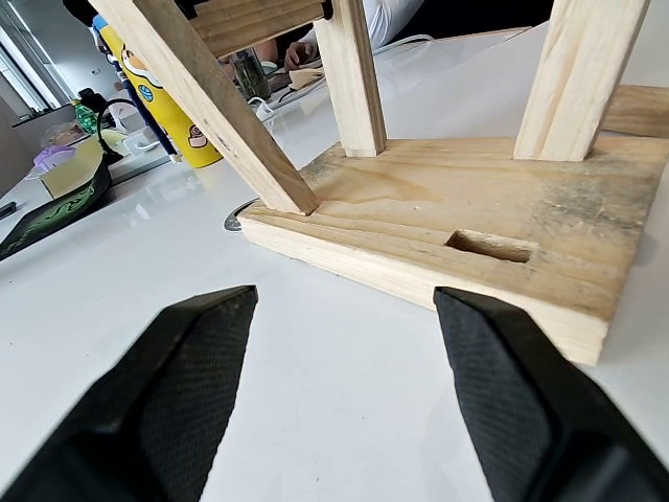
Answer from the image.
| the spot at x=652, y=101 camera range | 201 millimeters |
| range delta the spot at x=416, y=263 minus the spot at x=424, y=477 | 39 millimeters |
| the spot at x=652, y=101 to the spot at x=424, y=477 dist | 267 millimeters |
